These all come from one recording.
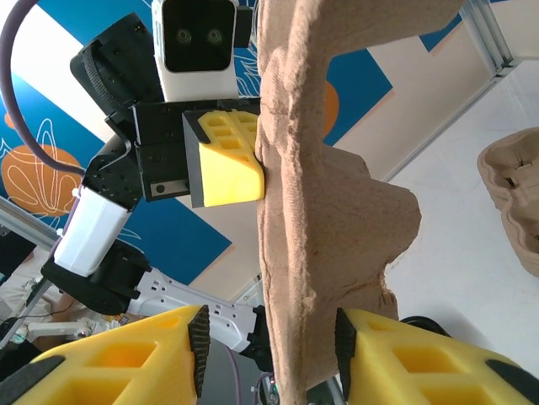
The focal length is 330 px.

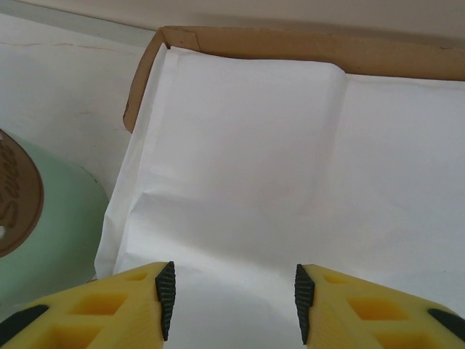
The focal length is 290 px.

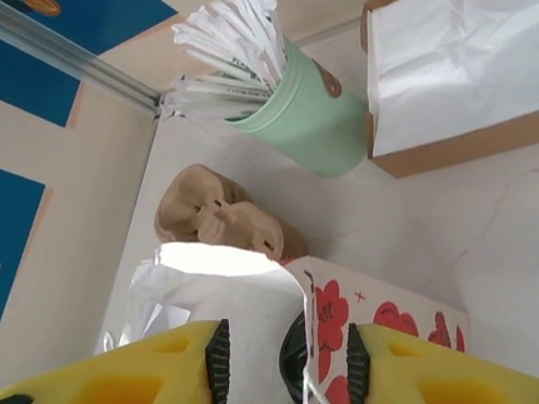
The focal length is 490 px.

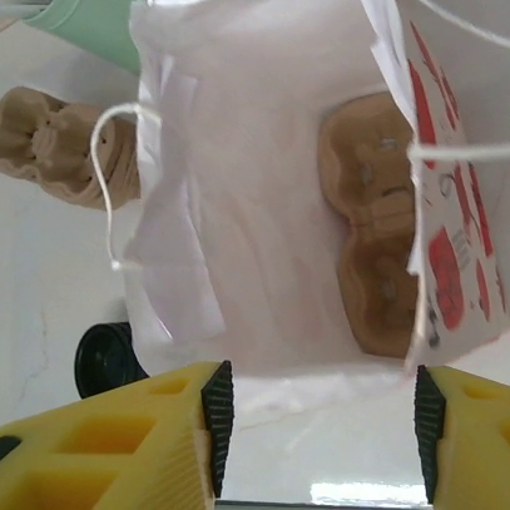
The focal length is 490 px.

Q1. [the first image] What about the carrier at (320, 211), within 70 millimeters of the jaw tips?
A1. Yep

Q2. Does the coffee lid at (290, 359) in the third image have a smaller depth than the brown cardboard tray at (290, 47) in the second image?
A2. Nope

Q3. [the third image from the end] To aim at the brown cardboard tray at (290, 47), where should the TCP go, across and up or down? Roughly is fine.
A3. Right 32 millimeters / up 64 millimeters

